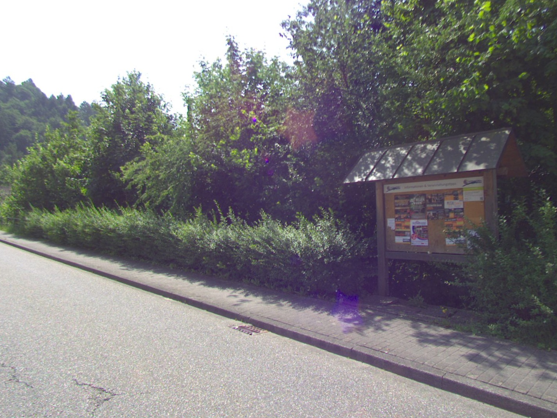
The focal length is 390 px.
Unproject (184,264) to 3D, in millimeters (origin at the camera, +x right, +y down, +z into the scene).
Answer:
(-2246, 1296, 9373)

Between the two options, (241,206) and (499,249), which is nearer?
(499,249)

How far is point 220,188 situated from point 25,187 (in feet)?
80.4

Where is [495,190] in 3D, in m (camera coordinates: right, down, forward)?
(3.20, -0.26, 5.78)

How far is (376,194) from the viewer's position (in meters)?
8.51

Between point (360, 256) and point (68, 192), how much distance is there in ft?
58.5

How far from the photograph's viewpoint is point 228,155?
35.0 feet

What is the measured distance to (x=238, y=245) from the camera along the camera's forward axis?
822 centimetres

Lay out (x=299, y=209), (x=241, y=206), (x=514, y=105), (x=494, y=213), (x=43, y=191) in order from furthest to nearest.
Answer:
(x=43, y=191) > (x=241, y=206) > (x=299, y=209) > (x=514, y=105) > (x=494, y=213)

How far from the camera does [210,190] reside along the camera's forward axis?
1161 cm

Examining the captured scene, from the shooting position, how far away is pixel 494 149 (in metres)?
5.53

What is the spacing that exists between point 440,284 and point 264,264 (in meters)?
14.8

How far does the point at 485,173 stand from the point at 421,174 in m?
0.91

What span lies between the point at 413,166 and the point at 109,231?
9504 millimetres

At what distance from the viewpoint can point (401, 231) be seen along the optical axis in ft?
22.3

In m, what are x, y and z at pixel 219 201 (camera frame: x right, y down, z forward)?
(-1.84, -0.22, 12.14)

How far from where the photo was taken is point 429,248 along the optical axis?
21.2 feet

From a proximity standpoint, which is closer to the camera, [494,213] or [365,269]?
[494,213]

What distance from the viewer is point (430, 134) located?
747 centimetres

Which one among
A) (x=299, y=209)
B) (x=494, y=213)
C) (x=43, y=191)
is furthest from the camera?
(x=43, y=191)

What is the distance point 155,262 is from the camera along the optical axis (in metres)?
10.7

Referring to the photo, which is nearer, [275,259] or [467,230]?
[467,230]

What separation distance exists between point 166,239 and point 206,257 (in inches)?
83.1
